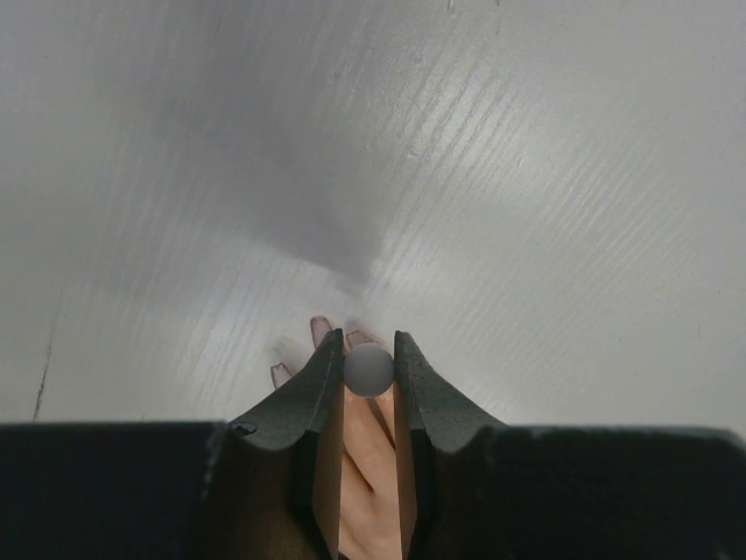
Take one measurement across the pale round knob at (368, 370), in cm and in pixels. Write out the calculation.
Actual size ≈ 1.4 cm
Endpoints: (368, 343), (368, 397)
Size in pixels = 397 - 343 = 54 px
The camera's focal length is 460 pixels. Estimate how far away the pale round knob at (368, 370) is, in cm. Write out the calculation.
Depth = focal length * actual size / size in pixels = 460 * 1.4 / 54 = 11.9 cm
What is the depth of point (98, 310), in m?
0.166
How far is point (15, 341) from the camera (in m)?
0.171
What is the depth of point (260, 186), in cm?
14.6
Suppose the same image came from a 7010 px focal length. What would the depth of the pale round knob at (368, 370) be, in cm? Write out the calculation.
Depth = focal length * actual size / size in pixels = 7010 * 1.4 / 54 = 181.7 cm
